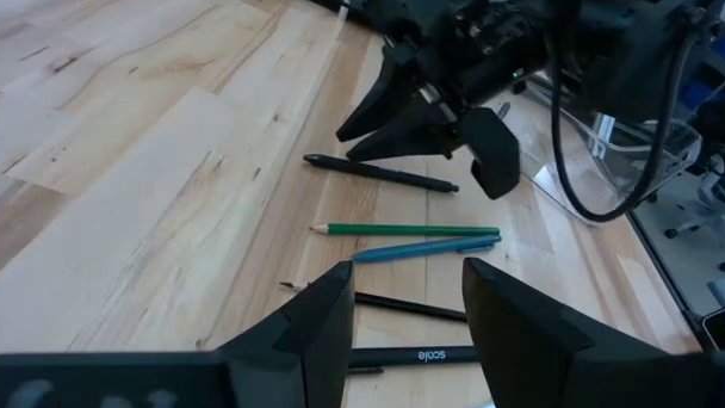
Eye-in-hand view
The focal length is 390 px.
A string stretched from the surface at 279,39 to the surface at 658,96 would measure 15.1 in.
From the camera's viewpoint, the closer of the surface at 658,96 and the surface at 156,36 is the surface at 658,96.
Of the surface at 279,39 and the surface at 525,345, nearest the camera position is the surface at 525,345.
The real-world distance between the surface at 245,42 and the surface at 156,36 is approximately 3.5 in.
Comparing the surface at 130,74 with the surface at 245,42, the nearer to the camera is the surface at 130,74.
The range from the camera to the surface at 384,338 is 9.1 in.
